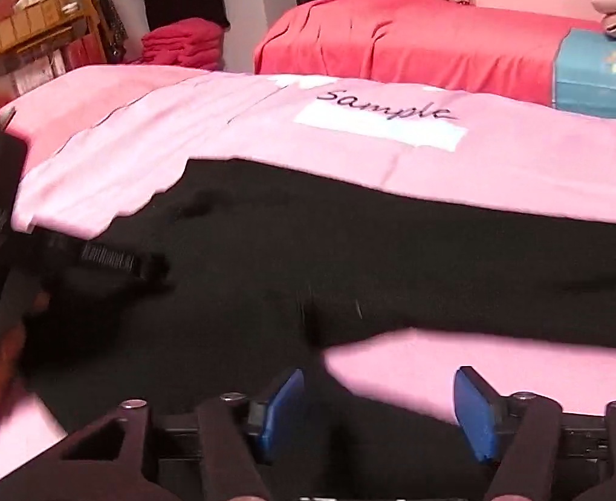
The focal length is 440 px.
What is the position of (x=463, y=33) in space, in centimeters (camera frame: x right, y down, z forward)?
(35.0, -51.9, 93.5)

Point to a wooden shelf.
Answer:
[6, 37]

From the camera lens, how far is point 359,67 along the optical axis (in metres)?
1.009

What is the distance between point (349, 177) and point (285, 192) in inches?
2.38

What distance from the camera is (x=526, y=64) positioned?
2.582 feet

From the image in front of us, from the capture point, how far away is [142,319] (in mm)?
270

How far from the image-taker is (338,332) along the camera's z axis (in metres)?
0.251

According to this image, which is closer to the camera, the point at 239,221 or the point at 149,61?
the point at 239,221

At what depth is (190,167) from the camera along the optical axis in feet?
1.491

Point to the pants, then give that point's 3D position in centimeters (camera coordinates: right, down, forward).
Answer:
(489, 261), at (11.5, 0.7, 27.0)

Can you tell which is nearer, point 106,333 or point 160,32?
point 106,333

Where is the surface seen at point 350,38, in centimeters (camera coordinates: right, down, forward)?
(8.8, -51.9, 101.9)

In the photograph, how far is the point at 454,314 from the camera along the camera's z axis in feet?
0.789

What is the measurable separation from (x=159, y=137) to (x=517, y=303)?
18.74 inches

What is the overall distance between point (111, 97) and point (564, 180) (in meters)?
0.643

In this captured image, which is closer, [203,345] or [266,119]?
[203,345]

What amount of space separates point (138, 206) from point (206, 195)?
0.264 feet

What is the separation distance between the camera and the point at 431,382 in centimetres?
21.4

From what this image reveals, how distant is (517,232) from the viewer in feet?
0.945
